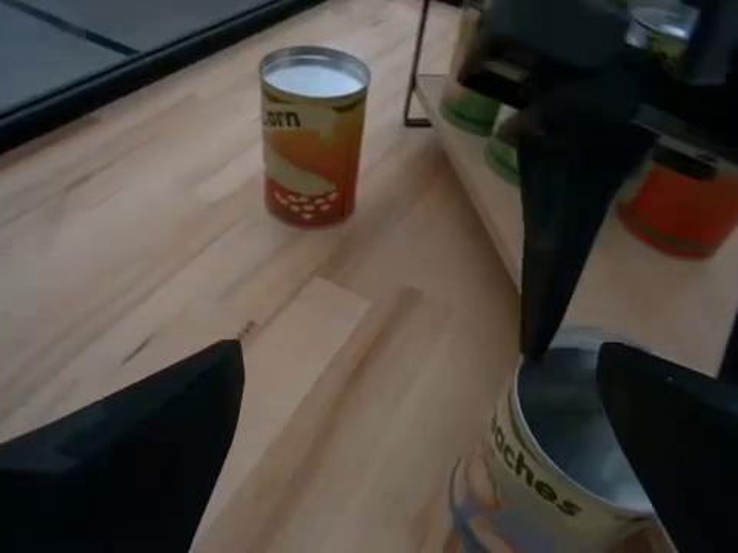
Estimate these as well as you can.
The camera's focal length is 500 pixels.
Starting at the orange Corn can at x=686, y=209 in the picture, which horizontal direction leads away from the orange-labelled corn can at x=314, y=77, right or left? Right
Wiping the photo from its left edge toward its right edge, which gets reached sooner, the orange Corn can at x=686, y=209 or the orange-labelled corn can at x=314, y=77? The orange-labelled corn can
